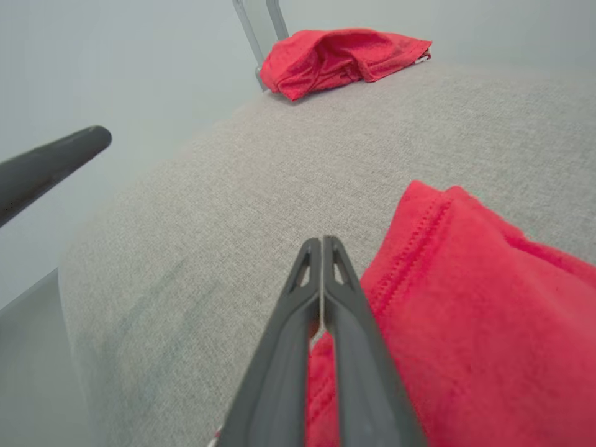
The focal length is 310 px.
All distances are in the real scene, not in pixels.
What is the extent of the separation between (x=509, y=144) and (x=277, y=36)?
100.8cm

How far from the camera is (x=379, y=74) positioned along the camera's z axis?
35.5cm

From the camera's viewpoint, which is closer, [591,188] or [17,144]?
[591,188]

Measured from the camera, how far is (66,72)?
2.404 ft

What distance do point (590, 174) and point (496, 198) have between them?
0.053 meters

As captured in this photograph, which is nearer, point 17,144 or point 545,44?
point 545,44

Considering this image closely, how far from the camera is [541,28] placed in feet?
1.563

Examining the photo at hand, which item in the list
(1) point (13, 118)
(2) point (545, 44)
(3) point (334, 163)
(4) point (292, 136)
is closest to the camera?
(3) point (334, 163)

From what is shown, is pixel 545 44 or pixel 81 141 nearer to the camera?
pixel 81 141

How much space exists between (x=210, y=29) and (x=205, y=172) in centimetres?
76.1

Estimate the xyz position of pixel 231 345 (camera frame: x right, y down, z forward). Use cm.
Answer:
(-3.8, 7.0, 17.9)

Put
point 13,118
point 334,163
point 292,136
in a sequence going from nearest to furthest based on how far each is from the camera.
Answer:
point 334,163, point 292,136, point 13,118

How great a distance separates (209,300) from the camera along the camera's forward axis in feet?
0.681

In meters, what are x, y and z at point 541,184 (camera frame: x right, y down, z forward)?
(0.141, -0.023, 0.169)

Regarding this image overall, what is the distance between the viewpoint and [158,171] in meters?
0.397

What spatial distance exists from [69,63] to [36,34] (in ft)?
0.261

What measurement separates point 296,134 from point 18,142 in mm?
789

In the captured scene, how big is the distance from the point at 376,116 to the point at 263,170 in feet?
0.388

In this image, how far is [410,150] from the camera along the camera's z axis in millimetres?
232

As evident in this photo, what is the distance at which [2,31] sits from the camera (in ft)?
2.103

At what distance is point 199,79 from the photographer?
916 millimetres

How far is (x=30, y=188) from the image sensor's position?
0.125 m

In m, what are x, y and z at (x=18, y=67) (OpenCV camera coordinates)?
(-0.627, -0.350, 0.681)
